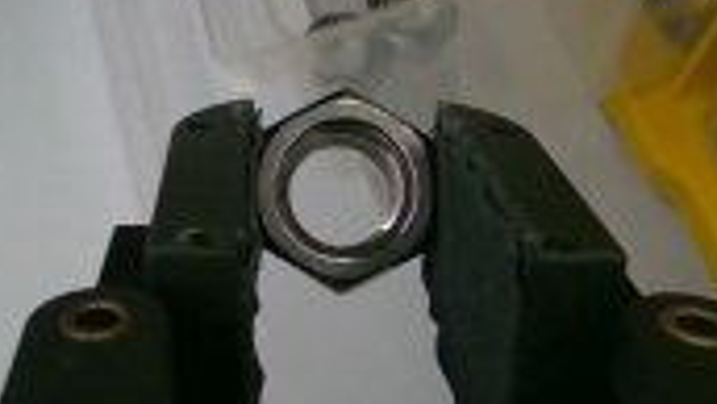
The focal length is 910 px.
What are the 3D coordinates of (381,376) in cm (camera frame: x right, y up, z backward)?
(0.5, -4.4, -23.9)

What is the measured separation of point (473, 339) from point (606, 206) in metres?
0.170

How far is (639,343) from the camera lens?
72mm

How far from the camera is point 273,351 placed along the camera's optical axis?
0.793ft

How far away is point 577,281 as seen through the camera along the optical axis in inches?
3.02

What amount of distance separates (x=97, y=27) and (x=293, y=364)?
12.2cm

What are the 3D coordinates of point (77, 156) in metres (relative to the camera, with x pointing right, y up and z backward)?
(-0.083, 0.013, -0.262)

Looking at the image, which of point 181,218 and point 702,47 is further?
point 702,47

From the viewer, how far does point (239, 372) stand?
0.078 meters

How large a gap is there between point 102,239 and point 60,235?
0.041 ft

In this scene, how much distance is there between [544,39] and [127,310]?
142mm

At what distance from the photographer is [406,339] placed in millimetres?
242

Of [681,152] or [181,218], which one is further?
[681,152]

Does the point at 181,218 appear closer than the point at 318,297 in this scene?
Yes

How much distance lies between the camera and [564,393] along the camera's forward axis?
80mm

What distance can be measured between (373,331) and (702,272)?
0.085 meters

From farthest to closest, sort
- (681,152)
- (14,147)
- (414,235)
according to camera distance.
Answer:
(14,147)
(681,152)
(414,235)

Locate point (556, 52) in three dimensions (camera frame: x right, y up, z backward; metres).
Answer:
(0.043, 0.033, -0.202)

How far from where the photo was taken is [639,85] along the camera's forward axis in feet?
0.768

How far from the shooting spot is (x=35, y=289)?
9.82 inches

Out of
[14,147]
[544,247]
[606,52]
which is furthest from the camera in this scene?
[14,147]

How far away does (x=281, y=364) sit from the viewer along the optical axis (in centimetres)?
24.1

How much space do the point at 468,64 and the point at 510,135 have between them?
0.098 metres
